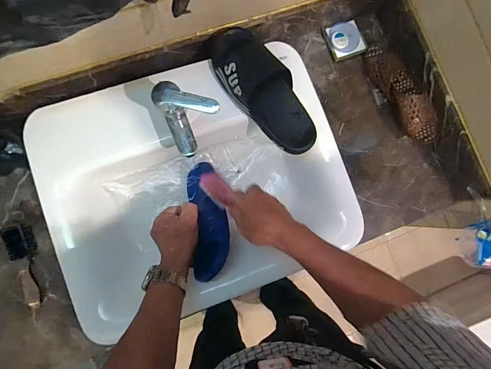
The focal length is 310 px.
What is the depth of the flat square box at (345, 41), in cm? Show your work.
Edges: (338, 22), (351, 56)
True size parallel to the image plane ≈ 8.7 cm
Size in pixels = √((351 − 338)² + (56 − 22)²) = 36 px
Depth = focal length × true size / size in pixels = 310 × 8.7 / 36 = 74.9 cm
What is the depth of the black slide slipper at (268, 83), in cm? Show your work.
Edges: (212, 36), (315, 143)
True size parallel to the image plane ≈ 27.6 cm
Size in pixels = √((315 − 212)² + (143 − 36)²) = 149 px
Depth = focal length × true size / size in pixels = 310 × 27.6 / 149 = 57.4 cm
